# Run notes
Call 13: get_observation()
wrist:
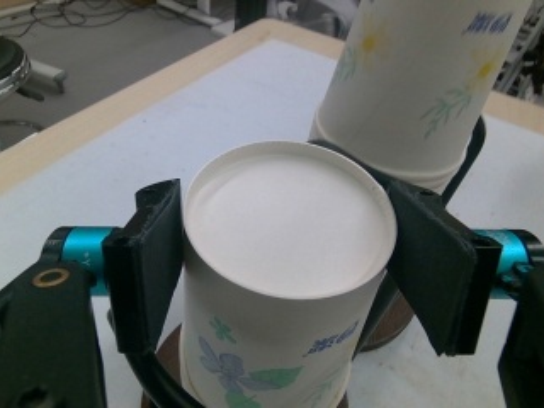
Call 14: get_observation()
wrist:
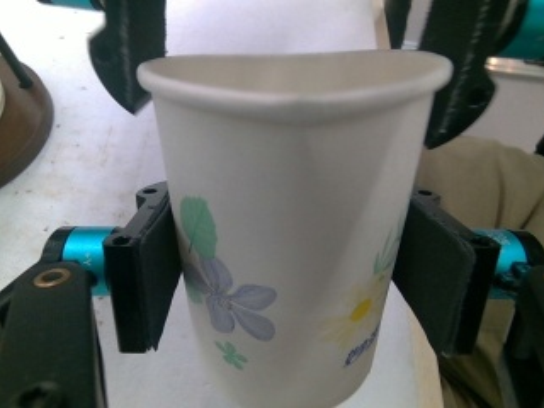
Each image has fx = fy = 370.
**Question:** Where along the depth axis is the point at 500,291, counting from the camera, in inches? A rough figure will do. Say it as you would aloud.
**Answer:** three inches

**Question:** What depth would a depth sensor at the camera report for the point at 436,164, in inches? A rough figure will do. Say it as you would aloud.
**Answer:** twelve inches

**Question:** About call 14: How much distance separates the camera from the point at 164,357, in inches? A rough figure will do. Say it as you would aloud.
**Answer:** six inches

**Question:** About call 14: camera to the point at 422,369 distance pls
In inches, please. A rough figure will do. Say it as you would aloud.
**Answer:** six inches

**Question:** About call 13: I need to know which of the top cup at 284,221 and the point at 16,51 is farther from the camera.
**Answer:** the point at 16,51

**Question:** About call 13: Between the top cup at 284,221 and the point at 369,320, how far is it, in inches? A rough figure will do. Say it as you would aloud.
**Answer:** three inches

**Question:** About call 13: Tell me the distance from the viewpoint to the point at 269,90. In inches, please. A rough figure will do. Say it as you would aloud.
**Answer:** seventeen inches

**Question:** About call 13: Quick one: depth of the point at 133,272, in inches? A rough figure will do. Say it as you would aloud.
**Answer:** three inches

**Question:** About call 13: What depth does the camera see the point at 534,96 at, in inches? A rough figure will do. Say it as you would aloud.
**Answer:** sixty-one inches

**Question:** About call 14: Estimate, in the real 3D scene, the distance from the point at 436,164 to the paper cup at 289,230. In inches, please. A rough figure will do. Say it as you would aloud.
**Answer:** eleven inches

